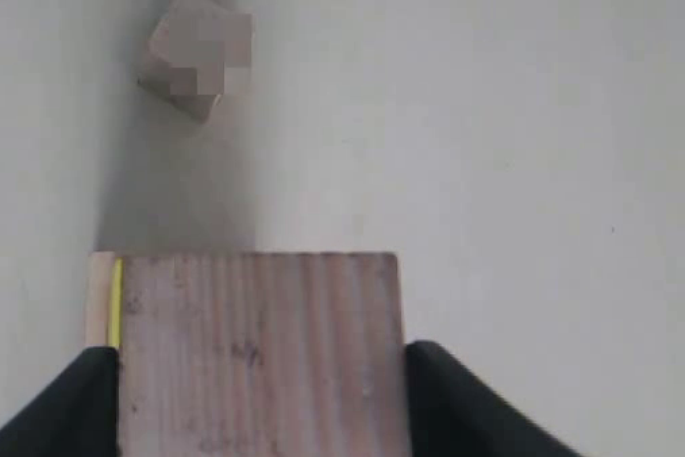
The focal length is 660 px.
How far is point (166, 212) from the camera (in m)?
0.33
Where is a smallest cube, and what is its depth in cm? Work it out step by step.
Position in the image: (196, 60)
Edge pixels: (177, 105), (225, 10)
Span in the image = √((225 − 177)² + (105 − 10)²) = 106 px
Real span ≈ 5.2 cm
Distance from the camera = focal length × real span / span in the image = 660 × 5.2 / 106 = 32.4 cm
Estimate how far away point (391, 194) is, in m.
0.36
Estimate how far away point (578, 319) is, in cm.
36.7
